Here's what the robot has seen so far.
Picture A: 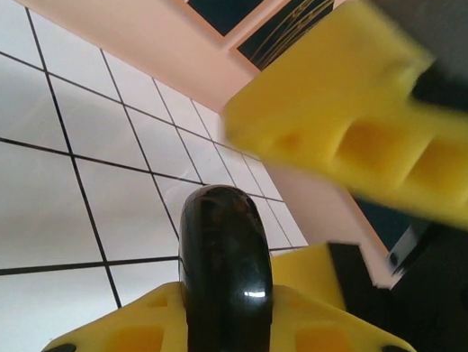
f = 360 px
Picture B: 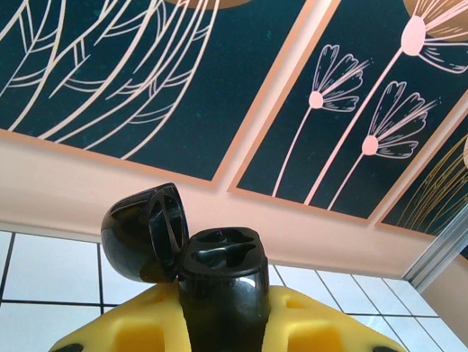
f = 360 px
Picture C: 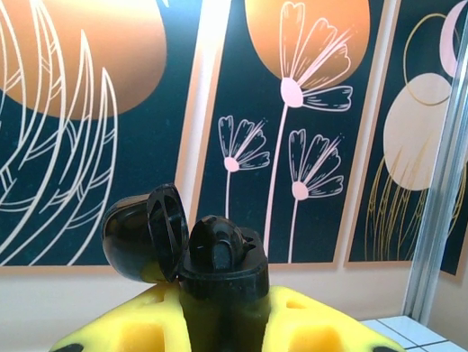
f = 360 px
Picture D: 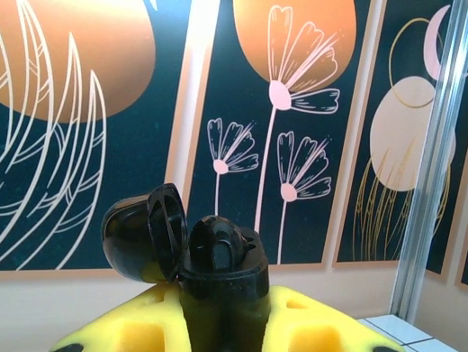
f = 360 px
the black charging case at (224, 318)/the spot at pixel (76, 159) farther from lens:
The spot at pixel (76, 159)
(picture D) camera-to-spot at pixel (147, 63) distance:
487 millimeters
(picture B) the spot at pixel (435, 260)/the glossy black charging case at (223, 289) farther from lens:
The spot at pixel (435, 260)
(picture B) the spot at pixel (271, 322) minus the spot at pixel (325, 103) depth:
-440 millimeters
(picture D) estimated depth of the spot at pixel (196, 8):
509 millimeters
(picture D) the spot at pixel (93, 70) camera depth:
455 millimeters
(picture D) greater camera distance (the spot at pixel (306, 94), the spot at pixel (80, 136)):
The spot at pixel (306, 94)
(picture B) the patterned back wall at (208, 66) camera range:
423 millimeters
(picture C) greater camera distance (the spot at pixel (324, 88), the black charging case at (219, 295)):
The spot at pixel (324, 88)
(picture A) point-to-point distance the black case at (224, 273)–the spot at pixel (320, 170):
28 millimeters
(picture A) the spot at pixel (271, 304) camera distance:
76 millimeters
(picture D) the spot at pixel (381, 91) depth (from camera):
728 millimeters
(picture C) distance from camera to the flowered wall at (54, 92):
435 millimeters
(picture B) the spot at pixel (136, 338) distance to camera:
70 millimeters
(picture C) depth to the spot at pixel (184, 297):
75 millimeters
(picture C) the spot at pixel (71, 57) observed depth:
437 millimeters
